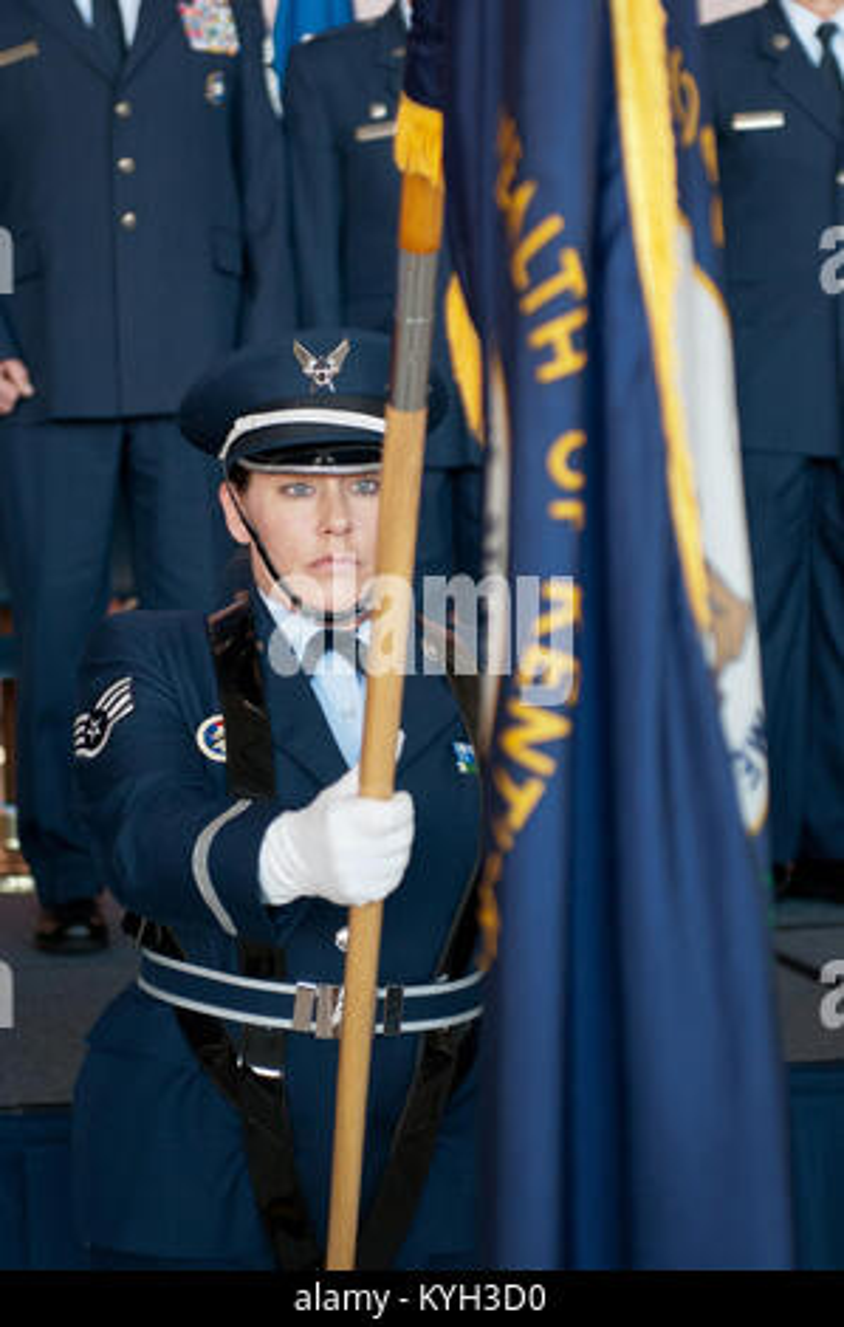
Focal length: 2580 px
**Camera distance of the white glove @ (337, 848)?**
2.13 m

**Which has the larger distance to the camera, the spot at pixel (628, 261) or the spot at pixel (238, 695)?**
The spot at pixel (238, 695)

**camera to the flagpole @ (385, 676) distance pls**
2.10 m

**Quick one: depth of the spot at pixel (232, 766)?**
2.40 m

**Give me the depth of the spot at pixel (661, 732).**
2.01 m

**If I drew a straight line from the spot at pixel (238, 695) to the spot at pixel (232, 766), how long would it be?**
0.08 m

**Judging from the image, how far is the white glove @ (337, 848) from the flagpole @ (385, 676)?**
0.15 m

